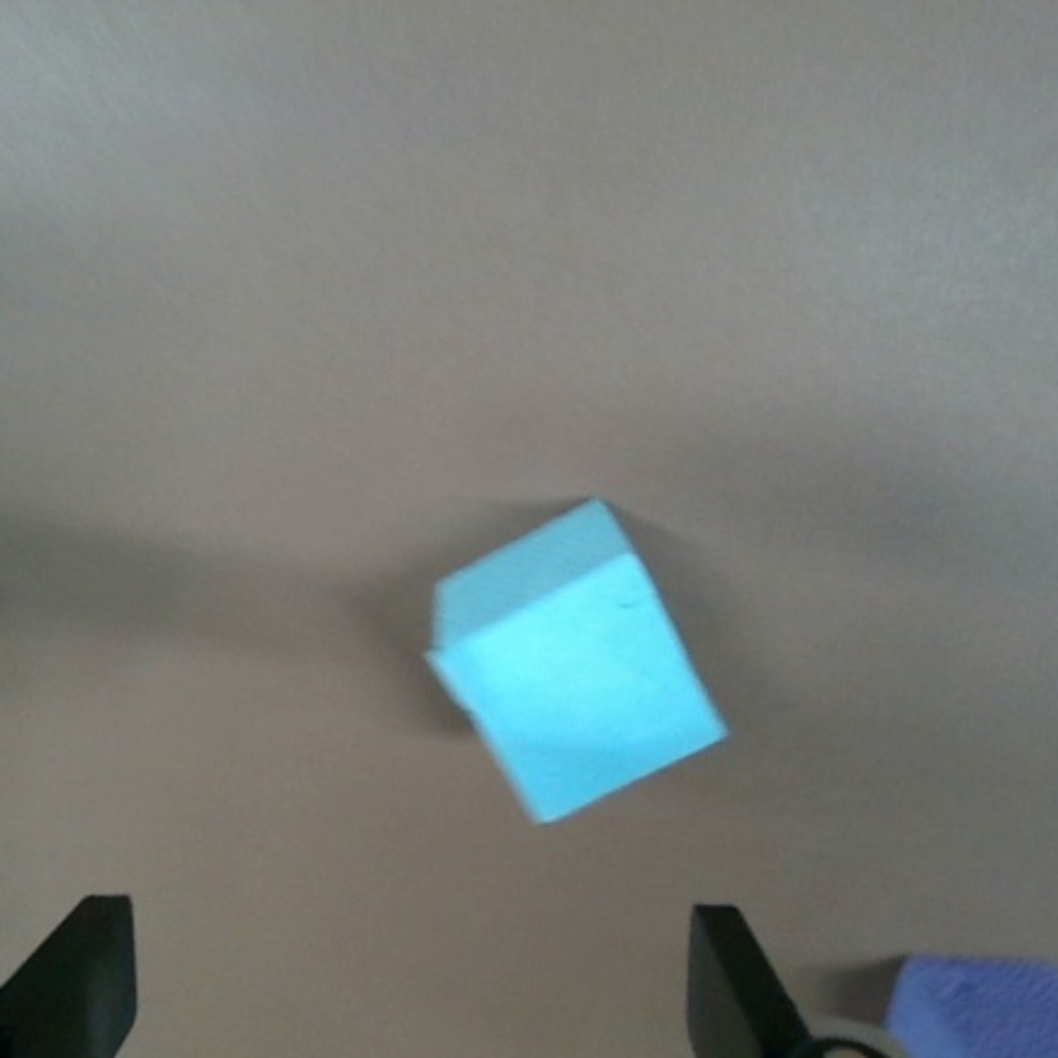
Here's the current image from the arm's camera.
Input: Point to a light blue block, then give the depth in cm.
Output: [572, 662], 25 cm
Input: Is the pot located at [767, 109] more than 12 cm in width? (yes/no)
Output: This image doesn't seem to have a pot in it.
